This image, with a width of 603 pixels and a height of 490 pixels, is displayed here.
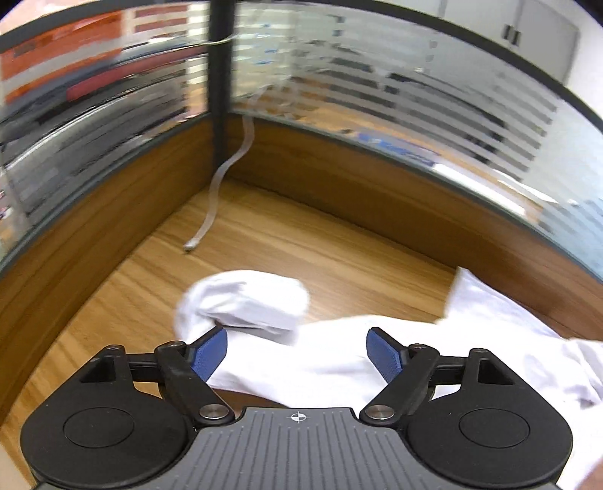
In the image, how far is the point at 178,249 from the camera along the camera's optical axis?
353mm

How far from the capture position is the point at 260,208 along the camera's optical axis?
43.1cm

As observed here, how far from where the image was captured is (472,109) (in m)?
0.28

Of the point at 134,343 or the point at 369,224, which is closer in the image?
the point at 134,343

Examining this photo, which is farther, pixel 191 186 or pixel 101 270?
pixel 191 186

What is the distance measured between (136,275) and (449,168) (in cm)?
44.8

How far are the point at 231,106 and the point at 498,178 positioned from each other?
409mm

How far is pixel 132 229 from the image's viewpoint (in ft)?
1.09

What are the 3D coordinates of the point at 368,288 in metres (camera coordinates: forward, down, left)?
(0.360, 0.042, -0.087)

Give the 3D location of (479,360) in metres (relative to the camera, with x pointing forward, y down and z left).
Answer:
(0.078, 0.036, -0.061)

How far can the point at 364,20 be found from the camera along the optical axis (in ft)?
0.92

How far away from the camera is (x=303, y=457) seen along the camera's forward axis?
1.67 inches

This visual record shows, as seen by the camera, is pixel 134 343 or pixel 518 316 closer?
pixel 134 343

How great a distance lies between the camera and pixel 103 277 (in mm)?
301

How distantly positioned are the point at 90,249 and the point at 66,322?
0.10 m

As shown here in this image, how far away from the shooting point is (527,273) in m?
0.35

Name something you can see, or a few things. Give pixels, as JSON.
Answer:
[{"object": "white cable", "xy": [214, 189]}]

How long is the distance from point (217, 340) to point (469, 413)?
0.338ft
